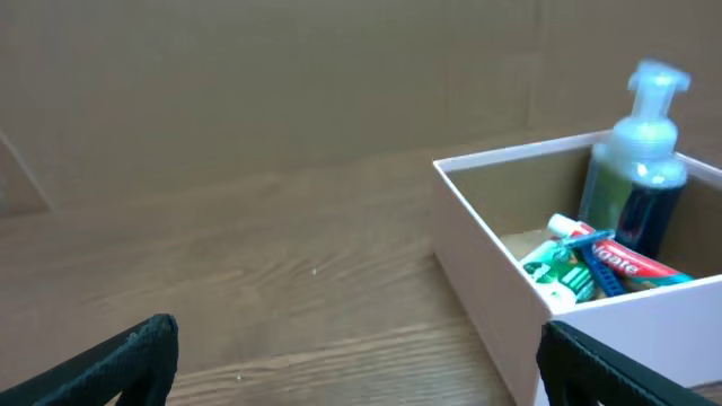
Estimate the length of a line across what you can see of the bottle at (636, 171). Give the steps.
Actual size ≈ 12.7 cm
Opposite edges: (614, 228), (676, 70)
Size in the image = √((676 − 614)² + (228 − 70)²) = 170 px
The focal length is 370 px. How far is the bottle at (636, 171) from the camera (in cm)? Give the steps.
Distance = focal length × actual size / size in the image = 370 × 12.7 / 170 = 27.6 cm
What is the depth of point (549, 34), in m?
0.571
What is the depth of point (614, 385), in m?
0.068
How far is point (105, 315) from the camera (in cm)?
36.1
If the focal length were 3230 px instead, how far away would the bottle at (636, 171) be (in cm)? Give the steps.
Distance = focal length × actual size / size in the image = 3230 × 12.7 / 170 = 241.3 cm
